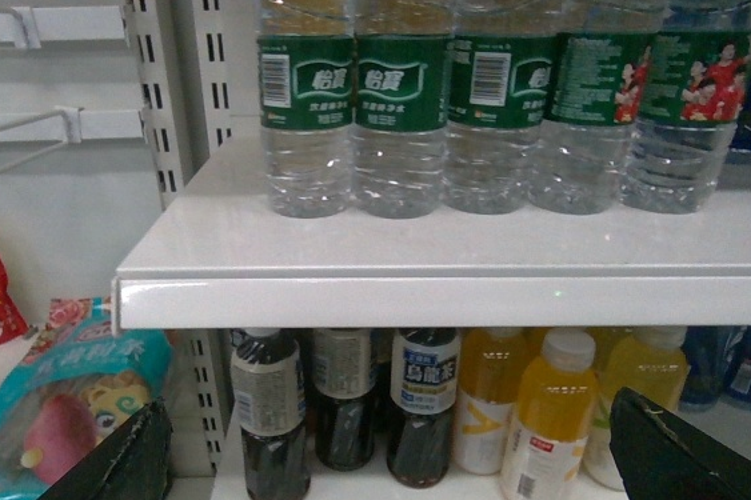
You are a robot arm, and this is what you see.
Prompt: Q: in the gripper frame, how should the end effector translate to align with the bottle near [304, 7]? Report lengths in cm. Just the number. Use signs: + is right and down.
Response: [-2.6, -6.2]

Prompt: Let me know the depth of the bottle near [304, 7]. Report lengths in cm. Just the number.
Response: 31.6

